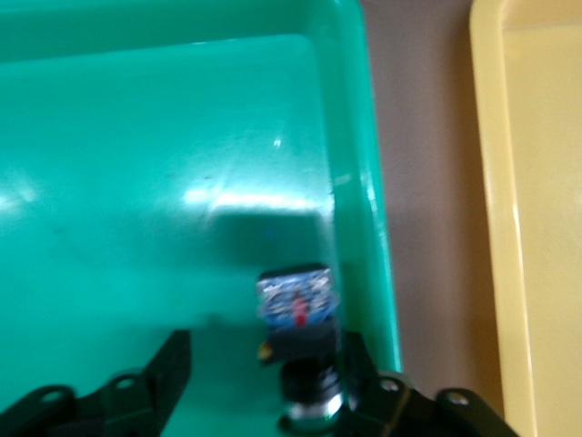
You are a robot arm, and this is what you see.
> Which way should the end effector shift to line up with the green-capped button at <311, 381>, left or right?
With respect to the fingers, the green-capped button at <311, 381> is located on the right.
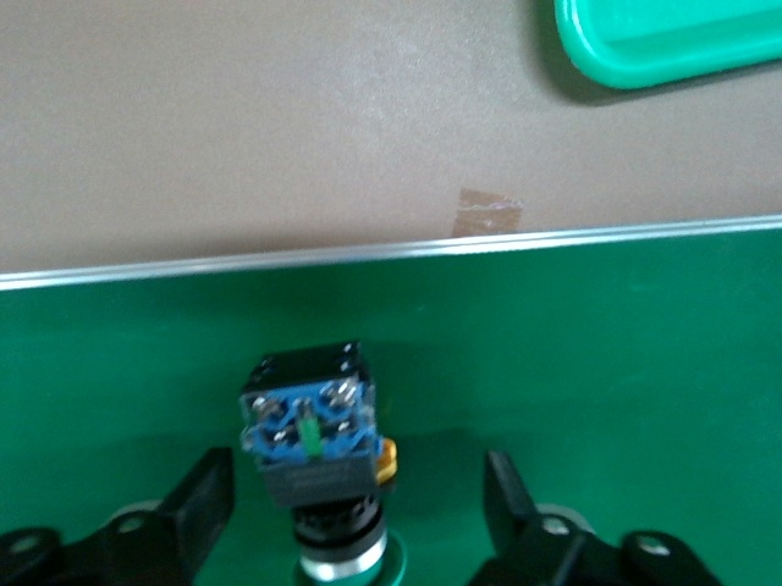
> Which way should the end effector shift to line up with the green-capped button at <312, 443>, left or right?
With respect to the fingers, the green-capped button at <312, 443> is located on the left.
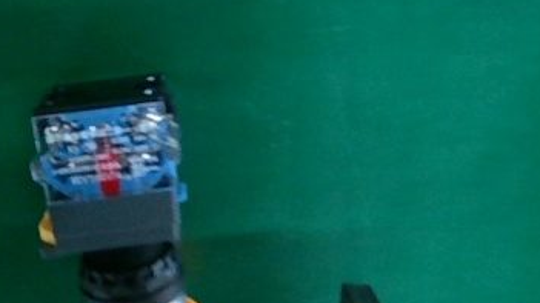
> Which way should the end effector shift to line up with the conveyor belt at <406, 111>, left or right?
With respect to the fingers, the conveyor belt at <406, 111> is located on the right.
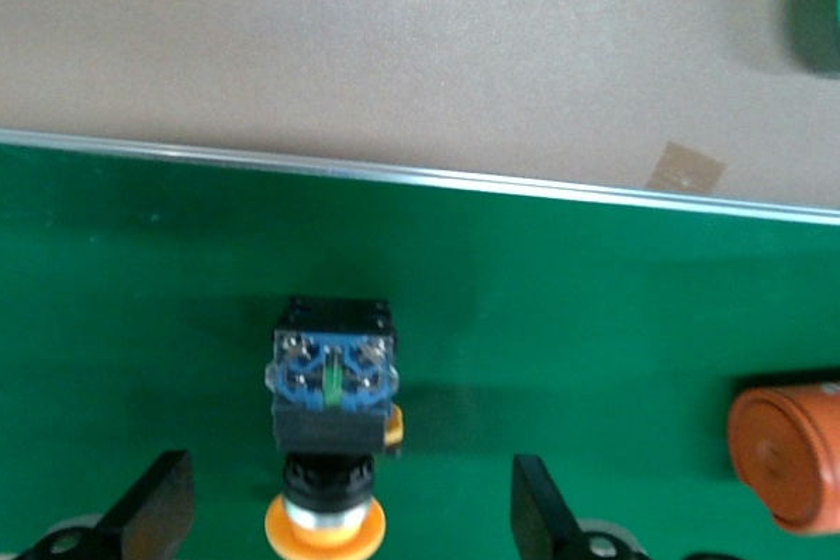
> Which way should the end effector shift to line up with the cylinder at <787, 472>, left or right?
With respect to the fingers, the cylinder at <787, 472> is located on the right.
